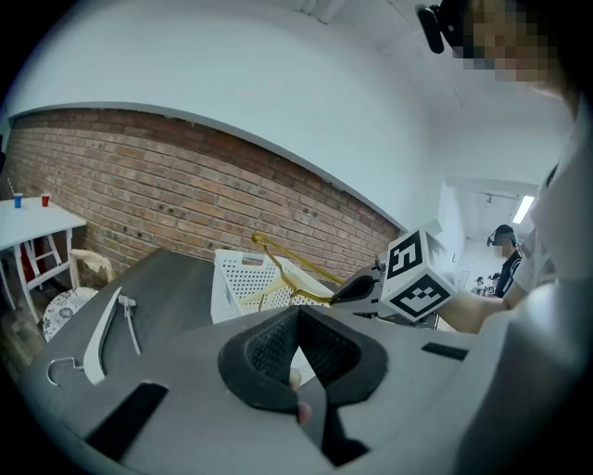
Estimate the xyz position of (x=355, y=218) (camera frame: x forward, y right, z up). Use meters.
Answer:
(1.040, 0.449, 0.143)

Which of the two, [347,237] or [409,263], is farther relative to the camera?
[347,237]

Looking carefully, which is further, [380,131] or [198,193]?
[380,131]

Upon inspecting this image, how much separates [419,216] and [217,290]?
1781 millimetres

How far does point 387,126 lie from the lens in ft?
2.625

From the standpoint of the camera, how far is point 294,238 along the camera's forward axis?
87.9 centimetres

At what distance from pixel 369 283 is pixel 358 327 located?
0.583ft

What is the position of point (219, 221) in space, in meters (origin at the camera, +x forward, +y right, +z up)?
(0.686, -0.417, 0.083)

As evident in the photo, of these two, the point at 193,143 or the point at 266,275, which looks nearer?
the point at 266,275

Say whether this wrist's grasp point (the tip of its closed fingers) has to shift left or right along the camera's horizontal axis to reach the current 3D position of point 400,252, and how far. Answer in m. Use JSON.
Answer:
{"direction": "right", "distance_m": 0.119}

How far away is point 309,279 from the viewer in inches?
16.50

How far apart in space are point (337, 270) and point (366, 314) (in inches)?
37.06

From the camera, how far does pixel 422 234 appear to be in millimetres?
128

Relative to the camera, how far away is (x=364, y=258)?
46.71 inches

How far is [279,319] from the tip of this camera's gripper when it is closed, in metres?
0.034

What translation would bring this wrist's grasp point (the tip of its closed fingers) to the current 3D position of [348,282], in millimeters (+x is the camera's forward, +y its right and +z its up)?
(141, 89, -34)

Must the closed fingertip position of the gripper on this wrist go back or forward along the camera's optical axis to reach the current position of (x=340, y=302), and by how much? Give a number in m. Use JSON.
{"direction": "forward", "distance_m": 0.116}

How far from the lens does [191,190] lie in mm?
597

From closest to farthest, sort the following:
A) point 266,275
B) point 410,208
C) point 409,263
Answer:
point 409,263 → point 266,275 → point 410,208

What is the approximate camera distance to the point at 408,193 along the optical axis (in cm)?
104.3

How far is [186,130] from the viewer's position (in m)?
0.506

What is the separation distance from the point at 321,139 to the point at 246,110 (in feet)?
1.309

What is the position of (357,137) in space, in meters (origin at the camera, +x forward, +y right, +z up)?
(0.733, 0.374, 0.622)

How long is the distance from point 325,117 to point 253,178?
0.534 m

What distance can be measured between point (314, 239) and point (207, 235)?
2.151ft

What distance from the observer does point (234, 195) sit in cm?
68.9

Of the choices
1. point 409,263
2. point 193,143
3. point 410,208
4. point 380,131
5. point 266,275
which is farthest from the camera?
point 410,208
